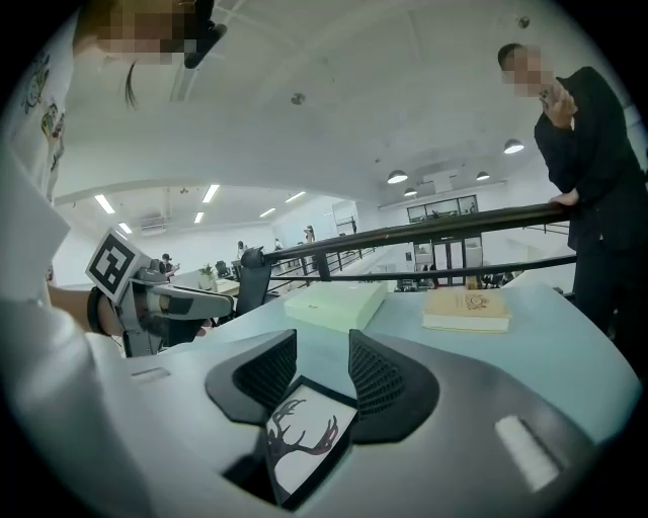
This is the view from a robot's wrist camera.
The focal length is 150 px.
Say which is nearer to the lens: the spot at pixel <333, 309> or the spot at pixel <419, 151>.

The spot at pixel <333, 309> is nearer the lens.

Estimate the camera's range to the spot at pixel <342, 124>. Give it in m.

It's about 2.60 m away.

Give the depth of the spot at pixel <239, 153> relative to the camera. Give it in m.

Roughly 1.81 m.

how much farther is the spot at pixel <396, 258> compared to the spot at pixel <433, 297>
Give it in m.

The spot at pixel <396, 258> sits 6.12 m further back.

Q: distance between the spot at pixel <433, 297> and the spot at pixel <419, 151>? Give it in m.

My estimate is 5.18 m.

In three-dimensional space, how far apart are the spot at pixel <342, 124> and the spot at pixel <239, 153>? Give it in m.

2.21 m or so.

